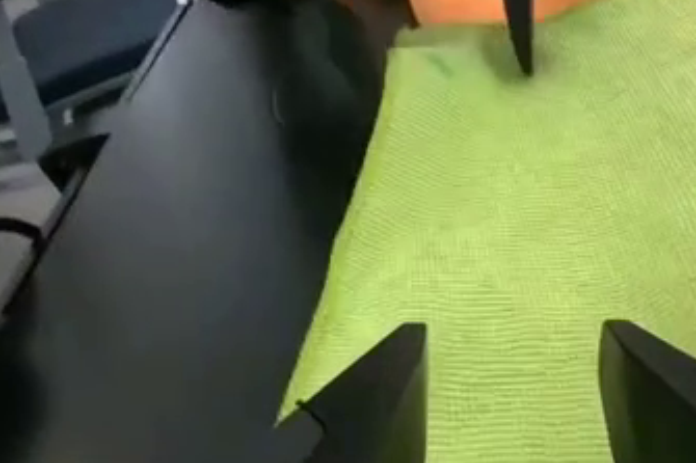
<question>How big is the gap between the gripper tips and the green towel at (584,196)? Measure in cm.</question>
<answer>11.1 centimetres</answer>
